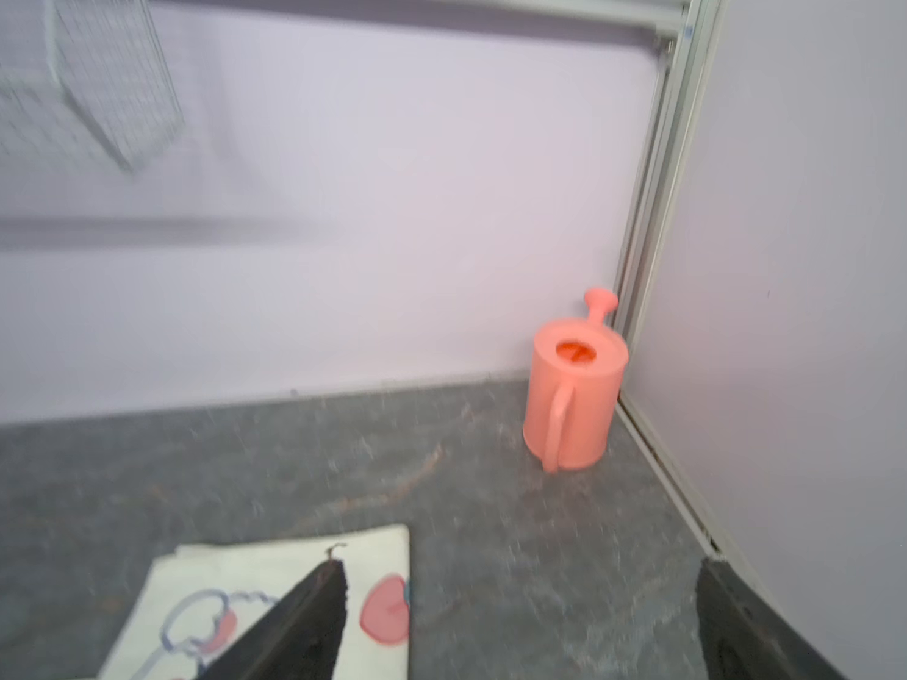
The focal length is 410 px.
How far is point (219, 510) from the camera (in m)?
0.37
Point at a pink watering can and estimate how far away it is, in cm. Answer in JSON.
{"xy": [575, 406], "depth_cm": 39.2}
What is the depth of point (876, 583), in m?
0.29
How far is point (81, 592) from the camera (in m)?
0.30
